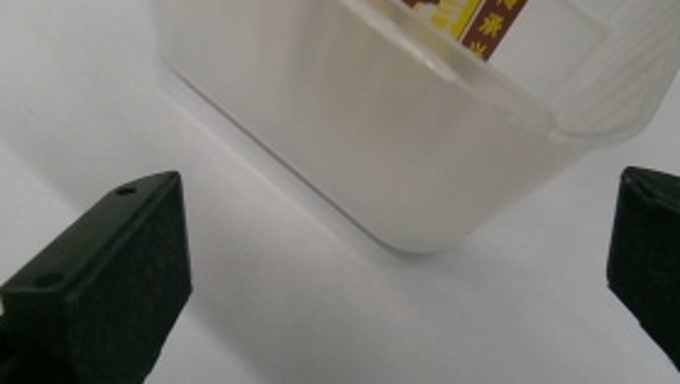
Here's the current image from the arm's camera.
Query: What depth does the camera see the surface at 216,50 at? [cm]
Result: about 15.7 centimetres
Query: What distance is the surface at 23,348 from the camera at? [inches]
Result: about 2.5 inches
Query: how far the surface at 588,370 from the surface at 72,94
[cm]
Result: about 20.2 centimetres
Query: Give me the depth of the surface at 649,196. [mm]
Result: about 83 millimetres
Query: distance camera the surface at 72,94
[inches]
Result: about 7.1 inches
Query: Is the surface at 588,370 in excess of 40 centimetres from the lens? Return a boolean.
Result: false
